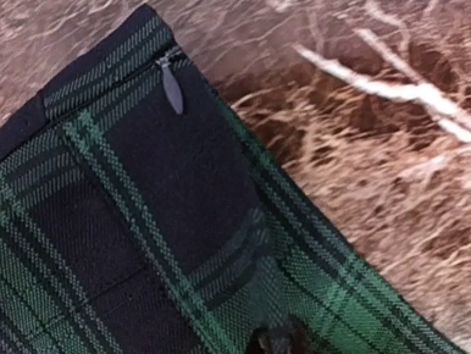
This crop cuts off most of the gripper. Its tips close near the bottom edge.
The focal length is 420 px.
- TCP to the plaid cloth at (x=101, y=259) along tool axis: 3.2 cm
